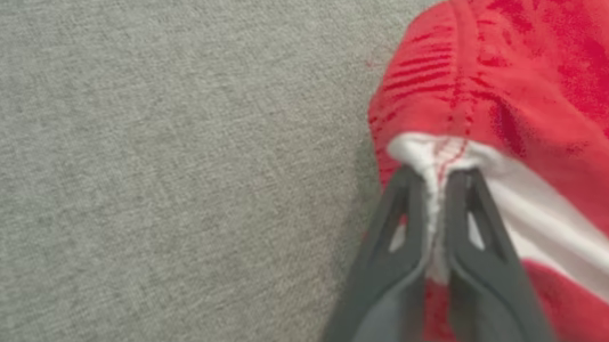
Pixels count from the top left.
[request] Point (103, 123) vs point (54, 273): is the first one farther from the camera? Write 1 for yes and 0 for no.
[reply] 1
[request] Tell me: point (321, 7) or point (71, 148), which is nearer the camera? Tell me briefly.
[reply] Point (71, 148) is closer to the camera.
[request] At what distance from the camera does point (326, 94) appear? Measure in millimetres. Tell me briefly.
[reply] Somewhere near 178 mm.
